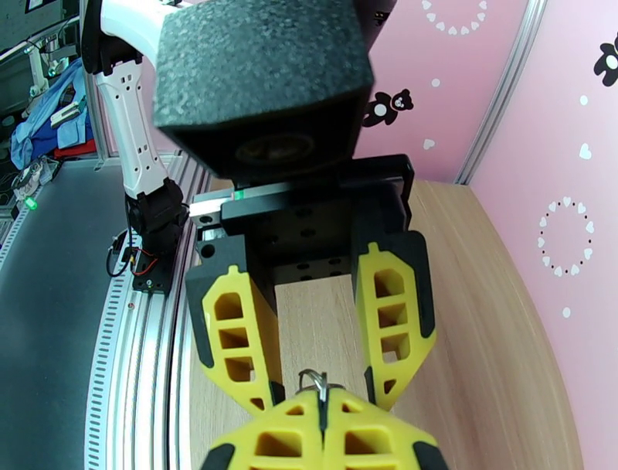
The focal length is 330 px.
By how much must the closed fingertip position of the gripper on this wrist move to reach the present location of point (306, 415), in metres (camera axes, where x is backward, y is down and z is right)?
(0.015, -0.005, -0.006)

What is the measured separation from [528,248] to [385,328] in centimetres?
72.0

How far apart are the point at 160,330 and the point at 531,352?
2.253ft

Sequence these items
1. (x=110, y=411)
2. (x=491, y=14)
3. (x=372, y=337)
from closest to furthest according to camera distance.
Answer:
(x=372, y=337)
(x=110, y=411)
(x=491, y=14)

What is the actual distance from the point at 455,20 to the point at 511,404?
0.828m

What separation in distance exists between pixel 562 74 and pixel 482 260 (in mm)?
505

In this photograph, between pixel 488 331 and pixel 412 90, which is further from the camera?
pixel 412 90

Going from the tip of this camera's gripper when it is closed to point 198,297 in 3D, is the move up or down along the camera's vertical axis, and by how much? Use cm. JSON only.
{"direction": "up", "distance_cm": 2.8}

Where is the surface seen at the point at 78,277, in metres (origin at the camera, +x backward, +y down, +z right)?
(-0.451, 0.060, -0.434)

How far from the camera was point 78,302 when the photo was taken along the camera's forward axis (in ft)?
1.382

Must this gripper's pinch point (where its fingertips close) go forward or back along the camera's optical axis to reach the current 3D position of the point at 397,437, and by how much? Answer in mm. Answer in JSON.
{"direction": "back", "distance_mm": 26}

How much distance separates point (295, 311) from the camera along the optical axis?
0.509 meters

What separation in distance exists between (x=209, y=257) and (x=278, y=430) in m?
0.076

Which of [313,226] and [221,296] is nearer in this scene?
[221,296]

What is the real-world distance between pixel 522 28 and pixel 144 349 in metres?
1.079

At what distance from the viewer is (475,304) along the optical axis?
1.912ft

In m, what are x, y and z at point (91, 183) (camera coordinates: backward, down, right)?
(-0.607, -0.142, -0.542)

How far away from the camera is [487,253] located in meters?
0.693

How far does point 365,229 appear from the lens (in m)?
0.122

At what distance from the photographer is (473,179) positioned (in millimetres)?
878

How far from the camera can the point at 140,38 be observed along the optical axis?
21.5 cm

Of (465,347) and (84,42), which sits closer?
(84,42)

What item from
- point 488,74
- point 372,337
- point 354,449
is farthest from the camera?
point 488,74

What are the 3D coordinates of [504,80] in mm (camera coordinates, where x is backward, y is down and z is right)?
(-675, -440, 495)

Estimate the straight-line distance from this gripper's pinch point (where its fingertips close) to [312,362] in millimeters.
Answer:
387

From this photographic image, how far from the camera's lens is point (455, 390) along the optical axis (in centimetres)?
45.5

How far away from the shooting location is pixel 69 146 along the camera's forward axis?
0.656 meters
